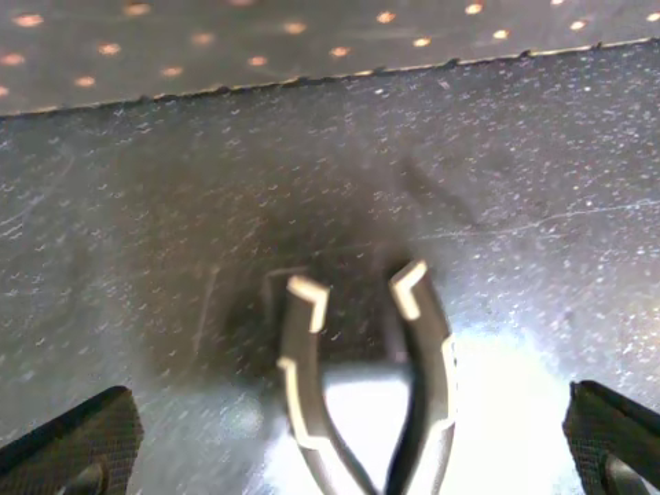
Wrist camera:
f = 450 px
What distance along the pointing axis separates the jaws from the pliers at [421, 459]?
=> 27 mm
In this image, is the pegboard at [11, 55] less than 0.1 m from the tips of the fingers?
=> no
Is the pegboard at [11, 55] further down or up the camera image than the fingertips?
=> up
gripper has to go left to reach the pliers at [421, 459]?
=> no
